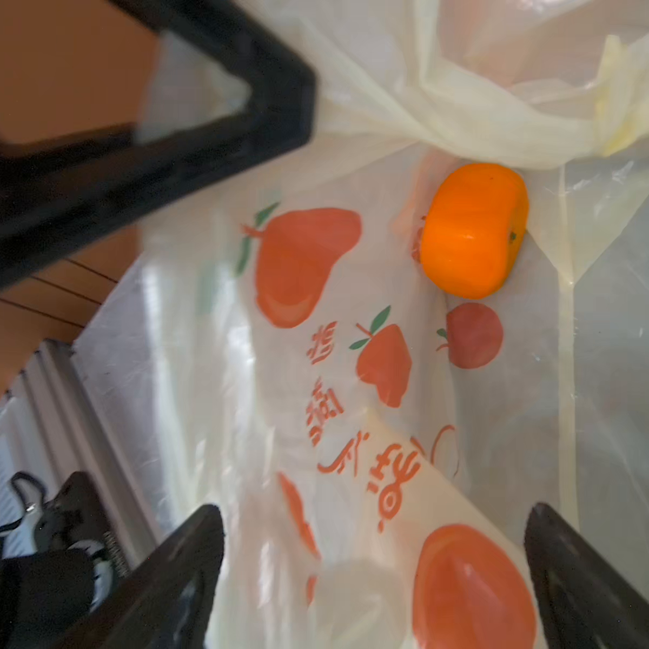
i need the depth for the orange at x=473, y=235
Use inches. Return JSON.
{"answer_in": 8.6}
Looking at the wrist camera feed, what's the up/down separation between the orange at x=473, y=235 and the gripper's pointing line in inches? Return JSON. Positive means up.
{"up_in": 1.2}
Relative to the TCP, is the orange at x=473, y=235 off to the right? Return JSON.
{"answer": true}
